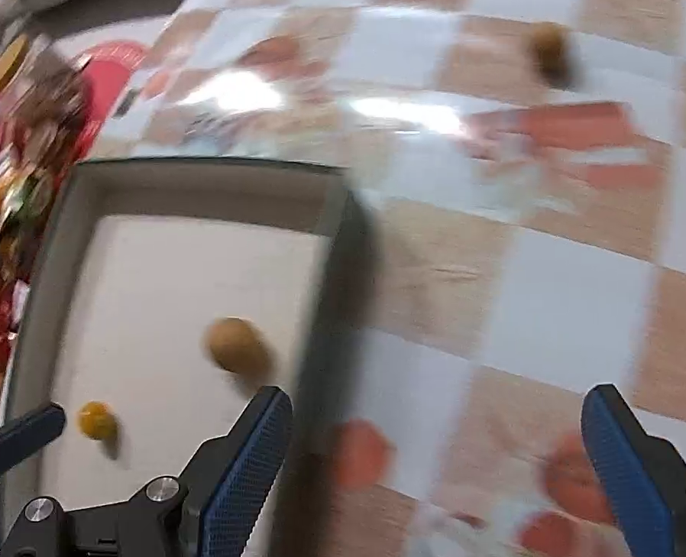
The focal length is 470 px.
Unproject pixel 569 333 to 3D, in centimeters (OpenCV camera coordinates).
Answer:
(9.2, 2.3, 17.6)

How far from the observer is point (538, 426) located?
0.559 ft

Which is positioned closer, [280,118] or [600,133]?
[600,133]

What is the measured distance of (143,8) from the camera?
1398 mm

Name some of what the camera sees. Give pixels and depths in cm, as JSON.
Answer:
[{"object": "checked table", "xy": [522, 300], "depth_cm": 18.7}]

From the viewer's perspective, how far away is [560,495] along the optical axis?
0.522 feet

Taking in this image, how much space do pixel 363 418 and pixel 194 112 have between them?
223 millimetres

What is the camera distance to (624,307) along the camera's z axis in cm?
17.0

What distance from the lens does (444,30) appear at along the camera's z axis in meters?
0.242

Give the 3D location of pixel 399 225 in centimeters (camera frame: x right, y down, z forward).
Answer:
(2.6, -2.4, 21.6)

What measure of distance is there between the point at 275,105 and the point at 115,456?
22.3cm

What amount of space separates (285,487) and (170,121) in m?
0.245

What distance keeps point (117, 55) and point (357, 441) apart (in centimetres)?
82.7

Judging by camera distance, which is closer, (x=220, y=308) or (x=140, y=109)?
(x=220, y=308)

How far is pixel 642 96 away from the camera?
189 millimetres

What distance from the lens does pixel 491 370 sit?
7.23 inches

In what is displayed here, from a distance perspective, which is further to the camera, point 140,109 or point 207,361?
point 140,109

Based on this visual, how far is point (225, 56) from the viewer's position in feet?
0.987
